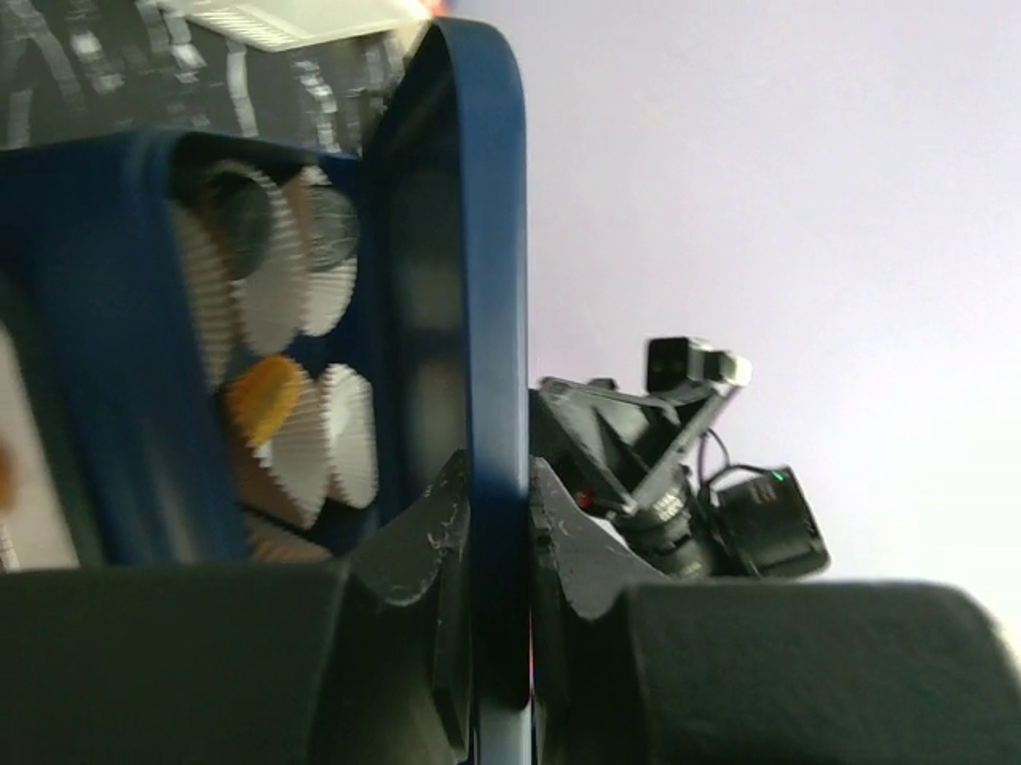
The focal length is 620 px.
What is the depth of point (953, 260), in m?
0.64
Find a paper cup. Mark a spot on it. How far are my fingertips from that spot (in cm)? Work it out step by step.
Where the fingertips would meet: at (504, 469), depth ≈ 14.9 cm
Paper cup: at (208, 286), depth ≈ 23.1 cm
Ahead = object depth - fingertip depth = 23.1 - 14.9 = 8.2 cm
Right of the fingertips ≈ -11.2 cm
Down from the fingertips ≈ -5.8 cm
Distance = sqrt(ahead^2 + right^2 + down^2) = sqrt(8.2^2 + (-11.2)^2 + (-5.8)^2) = 15.0 cm
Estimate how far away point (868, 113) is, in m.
0.61
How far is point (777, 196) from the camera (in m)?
0.64
